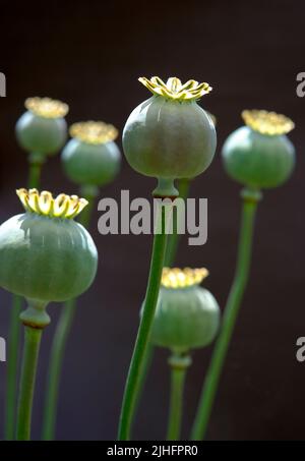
Not the pixel distance, the real one: how far is the yellow stigma crown at [176, 89] from the green seed pod at [170, 133]? -> Around 27 mm.
What's the camera's distance to the green seed pod at [170, 133]? -> Somewhere near 566 mm.
How long would a straight line from the spot at [193, 119] to the spot at [68, 234] be? -> roughly 80 mm
